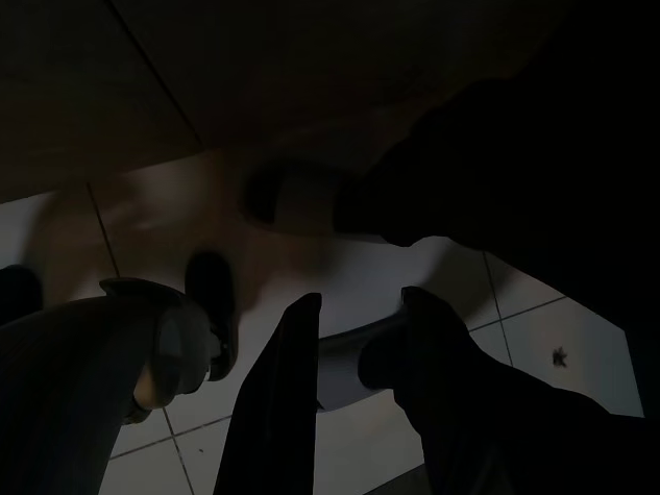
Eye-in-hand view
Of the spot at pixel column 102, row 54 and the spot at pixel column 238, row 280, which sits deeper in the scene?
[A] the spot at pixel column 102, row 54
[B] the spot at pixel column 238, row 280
[B] the spot at pixel column 238, row 280
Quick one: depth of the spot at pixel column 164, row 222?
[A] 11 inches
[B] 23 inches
[B] 23 inches
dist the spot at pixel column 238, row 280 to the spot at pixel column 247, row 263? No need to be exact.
1 inch
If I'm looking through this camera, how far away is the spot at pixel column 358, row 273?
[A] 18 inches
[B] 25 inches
[B] 25 inches
